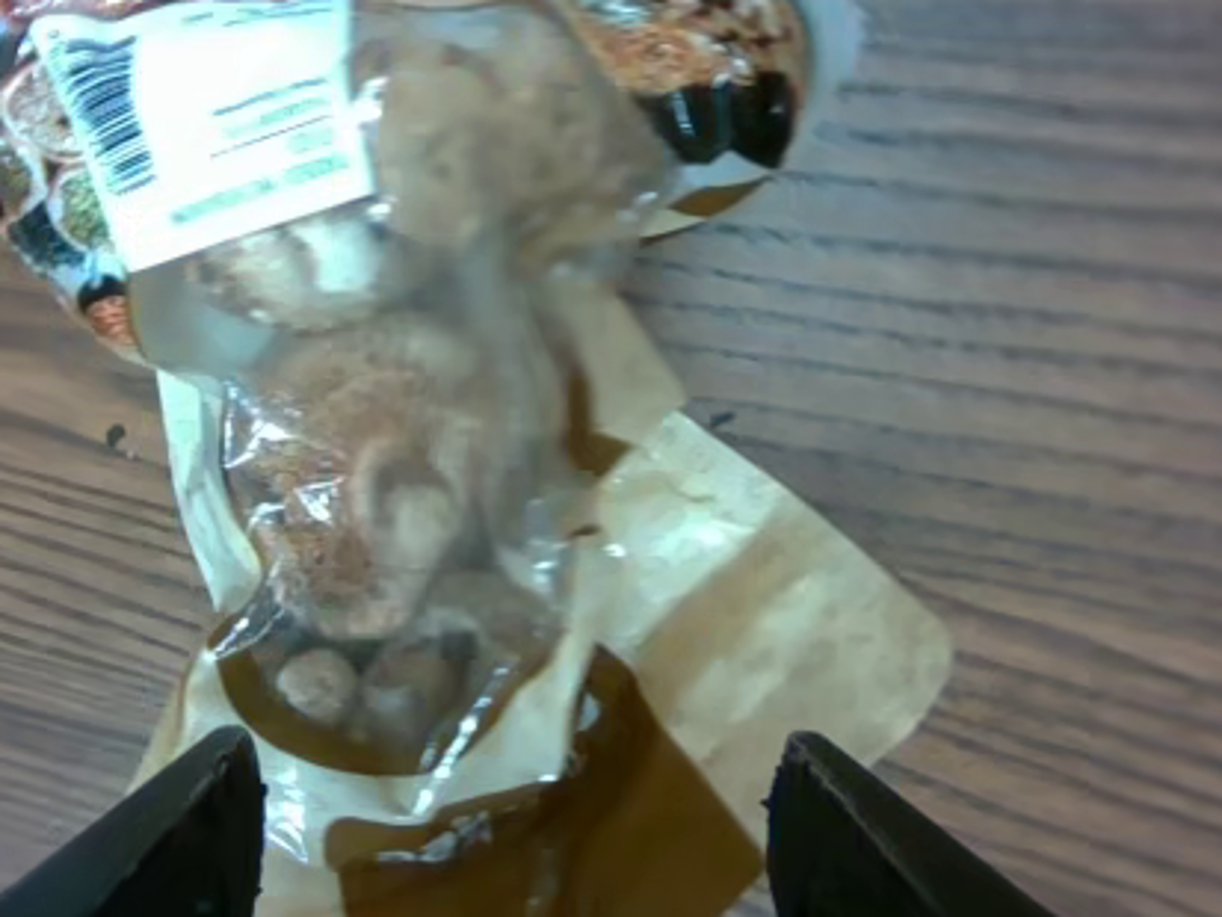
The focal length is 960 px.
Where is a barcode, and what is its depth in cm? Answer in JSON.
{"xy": [96, 63], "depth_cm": 13.4}
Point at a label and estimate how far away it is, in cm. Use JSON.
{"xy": [202, 84], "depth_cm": 13.1}
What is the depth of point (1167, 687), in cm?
17.9
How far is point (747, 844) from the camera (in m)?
0.181
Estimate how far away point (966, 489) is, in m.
0.177
